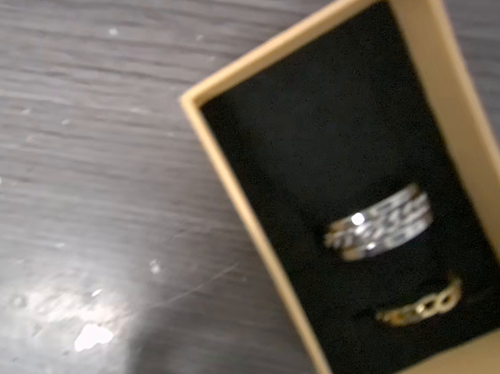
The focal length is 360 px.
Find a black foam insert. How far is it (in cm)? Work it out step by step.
Location: (327, 133)
Edge pixels: (293, 53), (428, 357)
Size in pixels = sqrt((428 - 293)^2 + (357 - 53)^2) = 333 px
True size: about 8.2 cm
Distance from the camera = focal length * true size / size in pixels = 360 * 8.2 / 333 = 8.9 cm
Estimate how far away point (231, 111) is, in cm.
9.2
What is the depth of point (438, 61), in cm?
8.1
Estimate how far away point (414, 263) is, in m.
0.093
